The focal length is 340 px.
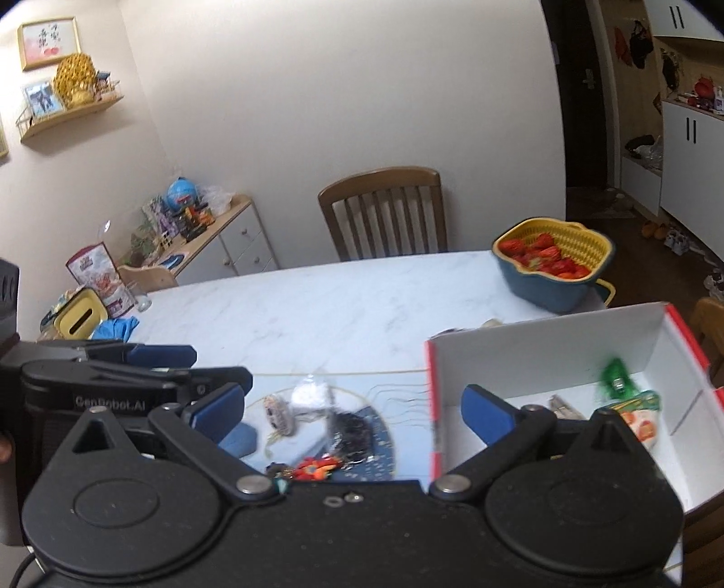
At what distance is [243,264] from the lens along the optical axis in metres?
1.26

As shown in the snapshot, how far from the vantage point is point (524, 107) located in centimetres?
94.3

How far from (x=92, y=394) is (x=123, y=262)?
3.545 feet

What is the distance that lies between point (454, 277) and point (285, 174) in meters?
0.96

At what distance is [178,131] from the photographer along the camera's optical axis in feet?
3.84

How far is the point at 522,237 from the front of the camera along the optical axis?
0.51 meters

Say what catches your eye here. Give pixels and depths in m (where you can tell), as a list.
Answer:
- dark foil wrapper [351, 432]: 0.339 m
- clear crinkly packet [312, 396]
- small striped pouch [278, 414]: 0.378 m
- blue patterned mat [380, 434]: 0.364 m
- red-orange toy [317, 468]: 0.330 m
- red-and-white box [543, 344]: 0.301 m

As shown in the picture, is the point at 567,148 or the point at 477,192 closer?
the point at 477,192

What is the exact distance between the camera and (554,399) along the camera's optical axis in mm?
288

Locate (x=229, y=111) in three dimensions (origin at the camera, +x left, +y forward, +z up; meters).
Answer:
(0.502, 1.109, 0.789)

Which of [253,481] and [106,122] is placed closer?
[253,481]

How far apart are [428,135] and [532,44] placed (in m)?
0.56

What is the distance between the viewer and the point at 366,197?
1235mm

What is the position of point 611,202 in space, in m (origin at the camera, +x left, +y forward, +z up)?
(-2.065, 2.043, 0.862)

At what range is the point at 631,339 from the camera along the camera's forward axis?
0.916 feet

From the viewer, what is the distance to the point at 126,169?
3.371 ft

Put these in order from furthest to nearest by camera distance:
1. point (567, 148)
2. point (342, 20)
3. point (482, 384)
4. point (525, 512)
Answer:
point (567, 148) → point (342, 20) → point (482, 384) → point (525, 512)

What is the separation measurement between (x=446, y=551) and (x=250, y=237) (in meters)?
1.40
